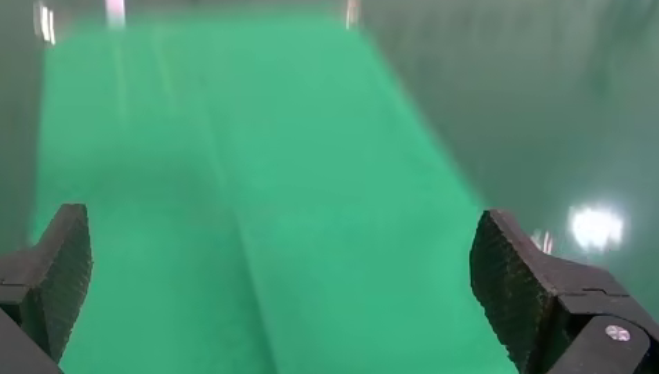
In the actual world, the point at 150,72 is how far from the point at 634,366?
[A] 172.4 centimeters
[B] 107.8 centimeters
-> [B]
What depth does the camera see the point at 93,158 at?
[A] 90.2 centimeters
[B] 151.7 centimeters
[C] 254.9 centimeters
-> [A]
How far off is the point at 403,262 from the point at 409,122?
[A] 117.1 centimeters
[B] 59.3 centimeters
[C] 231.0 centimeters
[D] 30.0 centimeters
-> [D]
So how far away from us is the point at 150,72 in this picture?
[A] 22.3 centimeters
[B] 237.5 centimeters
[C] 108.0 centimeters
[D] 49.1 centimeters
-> [C]
